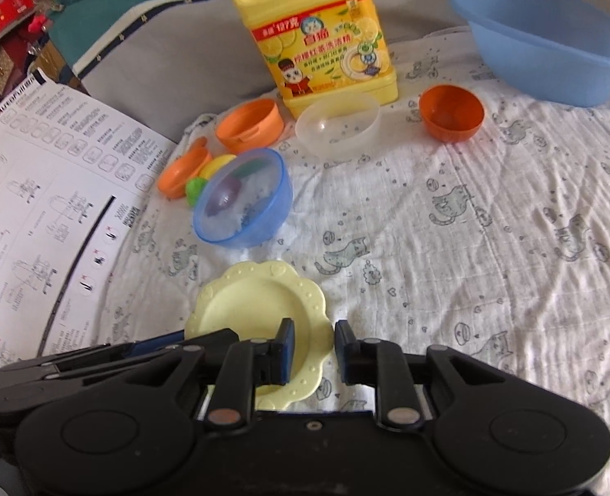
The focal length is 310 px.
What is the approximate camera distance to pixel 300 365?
0.146 metres

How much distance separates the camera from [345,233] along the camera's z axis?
0.836 ft

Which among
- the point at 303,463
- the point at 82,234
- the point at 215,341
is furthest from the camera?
the point at 82,234

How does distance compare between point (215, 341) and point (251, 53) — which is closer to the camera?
point (215, 341)

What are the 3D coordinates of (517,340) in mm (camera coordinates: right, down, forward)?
(134, 58, 153)

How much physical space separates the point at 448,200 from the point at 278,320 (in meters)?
0.170

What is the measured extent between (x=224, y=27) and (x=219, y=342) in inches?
19.61

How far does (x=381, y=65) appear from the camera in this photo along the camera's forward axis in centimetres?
30.3

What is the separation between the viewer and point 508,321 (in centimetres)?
16.2

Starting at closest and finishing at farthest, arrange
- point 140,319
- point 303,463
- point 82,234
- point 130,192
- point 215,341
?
point 303,463 < point 215,341 < point 140,319 < point 82,234 < point 130,192

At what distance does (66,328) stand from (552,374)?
54.5 centimetres

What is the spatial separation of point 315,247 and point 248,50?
1.307 ft

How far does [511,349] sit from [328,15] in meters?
0.345

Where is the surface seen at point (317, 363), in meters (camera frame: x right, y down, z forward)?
(0.006, 0.057, 0.144)

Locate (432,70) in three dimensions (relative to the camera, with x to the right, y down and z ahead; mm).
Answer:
(170, -240, 335)

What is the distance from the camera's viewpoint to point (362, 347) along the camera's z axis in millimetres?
98

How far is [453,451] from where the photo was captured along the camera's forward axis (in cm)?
4.1

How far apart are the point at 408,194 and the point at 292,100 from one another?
206mm

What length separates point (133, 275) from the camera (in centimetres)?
35.6

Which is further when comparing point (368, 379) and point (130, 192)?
point (130, 192)

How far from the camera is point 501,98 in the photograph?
0.268 meters

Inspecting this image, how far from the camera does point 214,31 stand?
41.2 cm

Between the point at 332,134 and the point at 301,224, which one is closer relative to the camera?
the point at 301,224
